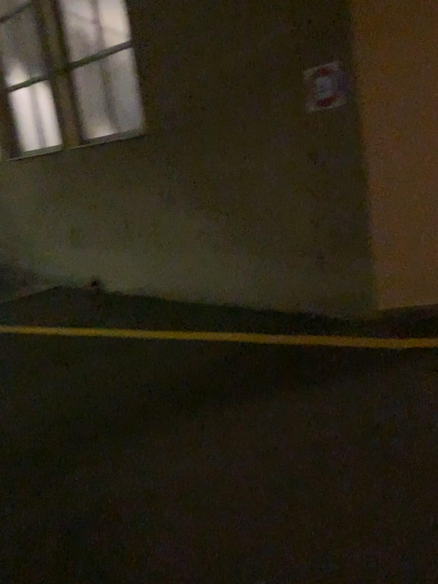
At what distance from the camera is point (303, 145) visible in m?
4.52

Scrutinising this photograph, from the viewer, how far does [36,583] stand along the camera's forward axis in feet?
7.88

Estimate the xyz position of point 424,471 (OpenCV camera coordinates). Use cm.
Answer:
(90, 78, 276)

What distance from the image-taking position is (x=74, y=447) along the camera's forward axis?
11.5 feet

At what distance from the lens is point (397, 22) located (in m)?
4.20

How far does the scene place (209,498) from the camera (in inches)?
110

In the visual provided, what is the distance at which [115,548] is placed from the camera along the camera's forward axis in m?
2.54

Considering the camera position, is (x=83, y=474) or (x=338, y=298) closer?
(x=83, y=474)

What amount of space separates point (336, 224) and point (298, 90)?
3.30 feet

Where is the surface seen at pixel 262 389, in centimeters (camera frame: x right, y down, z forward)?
(27, 61, 390)

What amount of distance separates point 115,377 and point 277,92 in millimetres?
2401

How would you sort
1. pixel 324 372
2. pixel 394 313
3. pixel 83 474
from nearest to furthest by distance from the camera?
1. pixel 83 474
2. pixel 324 372
3. pixel 394 313

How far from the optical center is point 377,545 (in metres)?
2.32

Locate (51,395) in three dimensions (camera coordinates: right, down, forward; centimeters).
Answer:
(-119, 73, 440)

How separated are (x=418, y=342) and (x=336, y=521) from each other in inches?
82.2

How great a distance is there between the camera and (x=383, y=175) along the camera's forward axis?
4.44 metres

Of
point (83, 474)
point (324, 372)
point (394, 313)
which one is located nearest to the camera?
point (83, 474)

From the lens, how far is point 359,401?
11.6 ft

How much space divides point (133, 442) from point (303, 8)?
10.1 ft

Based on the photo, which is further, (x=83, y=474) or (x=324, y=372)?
(x=324, y=372)

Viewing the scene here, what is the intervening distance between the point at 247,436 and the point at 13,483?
1244mm

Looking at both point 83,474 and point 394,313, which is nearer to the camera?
point 83,474

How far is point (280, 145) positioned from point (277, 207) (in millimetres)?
472
